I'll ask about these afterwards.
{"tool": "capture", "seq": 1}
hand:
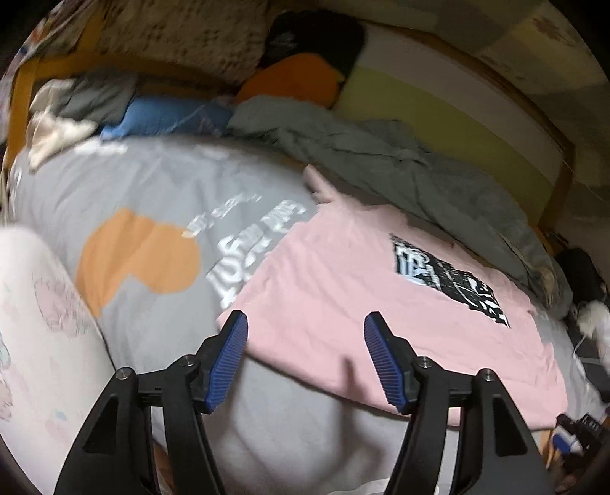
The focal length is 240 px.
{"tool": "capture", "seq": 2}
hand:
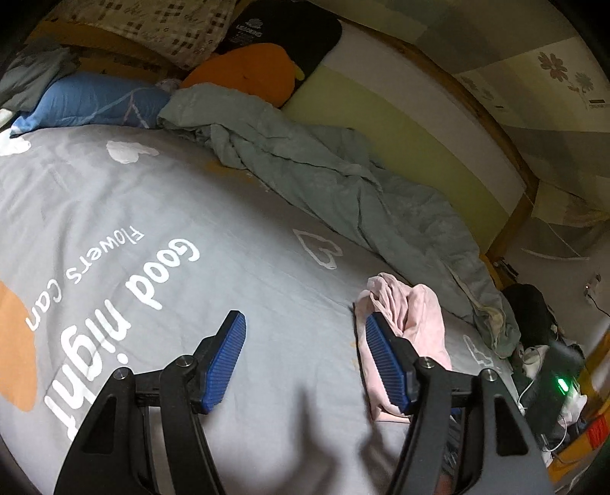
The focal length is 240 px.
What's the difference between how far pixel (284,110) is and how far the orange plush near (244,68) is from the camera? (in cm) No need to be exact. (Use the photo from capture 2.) 26 centimetres
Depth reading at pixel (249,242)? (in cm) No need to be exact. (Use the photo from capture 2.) 31 centimetres
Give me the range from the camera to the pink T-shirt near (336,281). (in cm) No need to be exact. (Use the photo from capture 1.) 20 centimetres
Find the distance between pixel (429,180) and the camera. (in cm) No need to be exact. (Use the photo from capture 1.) 64 centimetres
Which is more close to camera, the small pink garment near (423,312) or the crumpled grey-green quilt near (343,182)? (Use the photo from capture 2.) The small pink garment
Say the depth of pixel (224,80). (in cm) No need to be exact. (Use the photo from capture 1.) 82 centimetres
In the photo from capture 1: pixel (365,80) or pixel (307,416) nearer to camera Pixel (307,416)
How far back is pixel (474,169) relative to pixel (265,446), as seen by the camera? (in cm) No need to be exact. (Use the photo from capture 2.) 88 centimetres
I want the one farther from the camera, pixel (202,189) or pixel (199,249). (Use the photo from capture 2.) Pixel (202,189)
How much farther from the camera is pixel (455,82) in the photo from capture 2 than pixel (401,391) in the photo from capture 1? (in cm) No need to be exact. 69 centimetres
